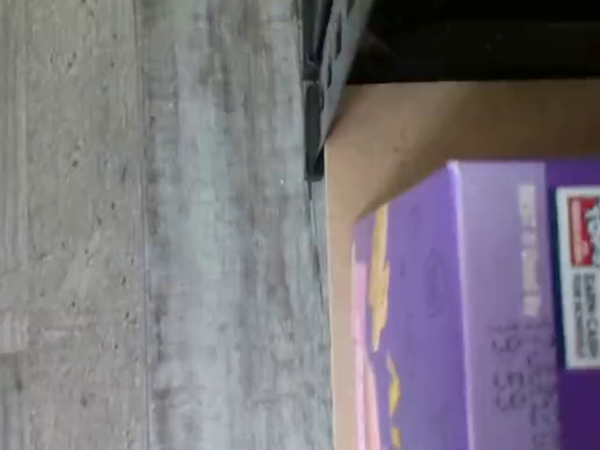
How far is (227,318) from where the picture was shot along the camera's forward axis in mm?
364

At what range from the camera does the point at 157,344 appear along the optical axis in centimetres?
36.1

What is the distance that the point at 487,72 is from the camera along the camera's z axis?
291mm

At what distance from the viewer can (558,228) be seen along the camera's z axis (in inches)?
3.76

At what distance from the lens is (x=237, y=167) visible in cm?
37.0

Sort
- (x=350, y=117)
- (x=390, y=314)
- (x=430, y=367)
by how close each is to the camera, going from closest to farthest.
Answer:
(x=430, y=367) → (x=390, y=314) → (x=350, y=117)

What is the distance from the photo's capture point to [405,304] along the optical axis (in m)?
0.139

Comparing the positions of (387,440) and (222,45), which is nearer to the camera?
(387,440)

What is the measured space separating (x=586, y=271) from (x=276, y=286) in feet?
0.910

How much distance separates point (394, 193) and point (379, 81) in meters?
0.049

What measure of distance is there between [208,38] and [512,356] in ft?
1.027

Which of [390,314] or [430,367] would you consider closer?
[430,367]

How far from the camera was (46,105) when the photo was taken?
1.207 feet

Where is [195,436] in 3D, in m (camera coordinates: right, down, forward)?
(-0.052, 0.107, 0.358)

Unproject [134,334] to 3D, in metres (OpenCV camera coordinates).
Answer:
(-0.084, 0.056, 0.361)

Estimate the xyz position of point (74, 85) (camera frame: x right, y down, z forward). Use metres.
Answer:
(-0.116, -0.072, 0.369)

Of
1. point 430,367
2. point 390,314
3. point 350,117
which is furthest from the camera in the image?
point 350,117

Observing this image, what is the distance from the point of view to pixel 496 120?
0.991 ft

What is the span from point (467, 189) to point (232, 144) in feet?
0.928

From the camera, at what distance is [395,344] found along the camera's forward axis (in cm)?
15.1

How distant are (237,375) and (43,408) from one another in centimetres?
9.6

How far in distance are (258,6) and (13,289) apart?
0.193 meters

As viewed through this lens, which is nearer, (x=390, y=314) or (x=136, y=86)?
(x=390, y=314)
